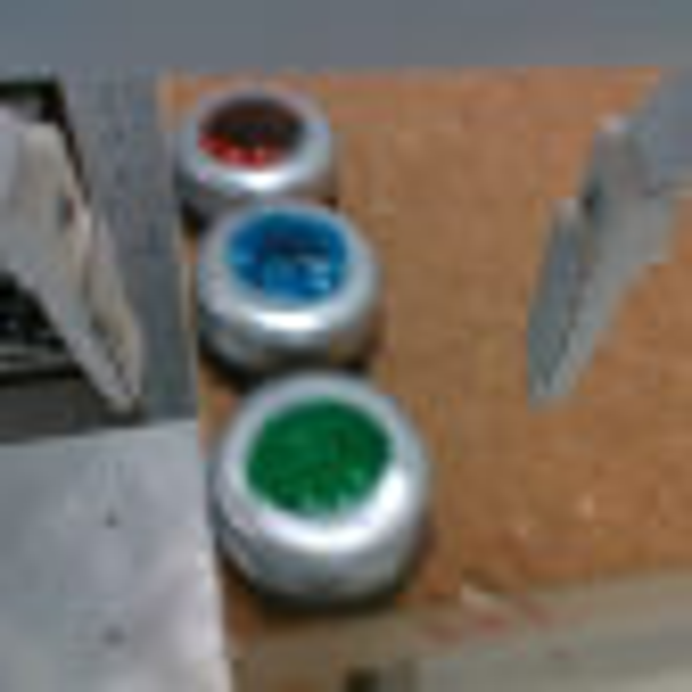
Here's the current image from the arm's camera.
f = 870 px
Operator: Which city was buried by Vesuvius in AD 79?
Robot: Pompeii
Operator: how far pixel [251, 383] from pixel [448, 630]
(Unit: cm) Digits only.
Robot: 10.9
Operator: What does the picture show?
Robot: Three round silver objects with red, blue and green tops sit in a row on a brown surface, between two pale gripper fingers.
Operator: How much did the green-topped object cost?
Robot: Can't tell from the photo
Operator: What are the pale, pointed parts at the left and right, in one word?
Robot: Gripper
